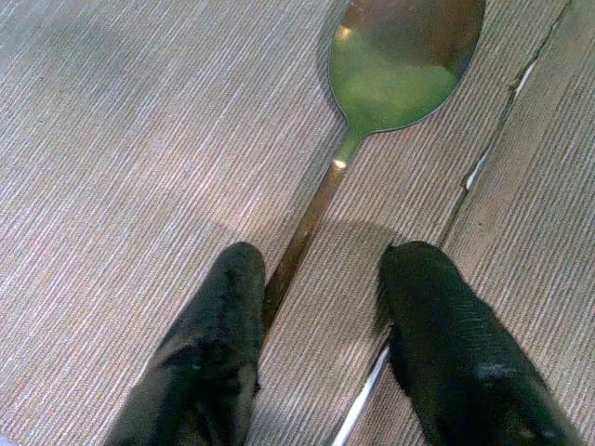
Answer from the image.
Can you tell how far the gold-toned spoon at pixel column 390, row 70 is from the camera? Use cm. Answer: 11.4
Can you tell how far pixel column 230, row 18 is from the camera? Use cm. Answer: 12.7
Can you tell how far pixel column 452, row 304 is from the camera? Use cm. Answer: 7.2
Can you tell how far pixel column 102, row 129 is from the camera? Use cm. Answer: 12.2
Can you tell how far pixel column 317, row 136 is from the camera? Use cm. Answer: 11.4
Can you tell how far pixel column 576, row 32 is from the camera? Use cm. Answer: 11.4
